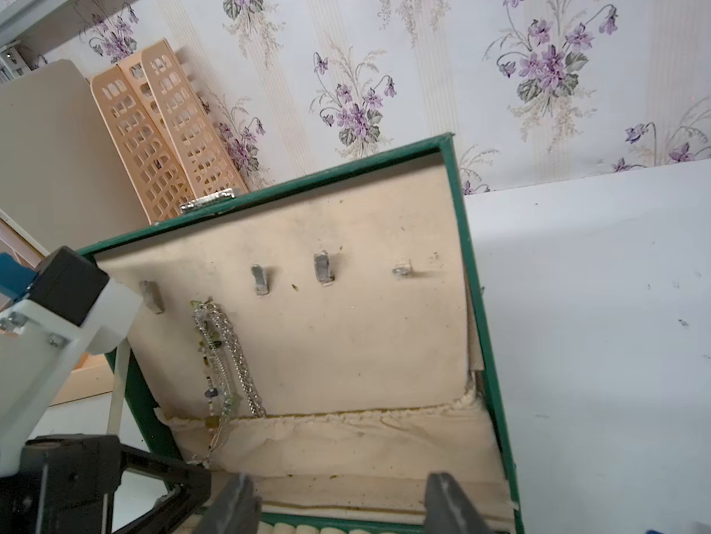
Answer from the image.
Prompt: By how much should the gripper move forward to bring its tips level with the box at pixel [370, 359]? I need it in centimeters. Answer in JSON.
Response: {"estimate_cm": 10.6}

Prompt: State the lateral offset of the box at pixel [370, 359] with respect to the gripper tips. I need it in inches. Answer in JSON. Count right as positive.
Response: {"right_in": 0.7}

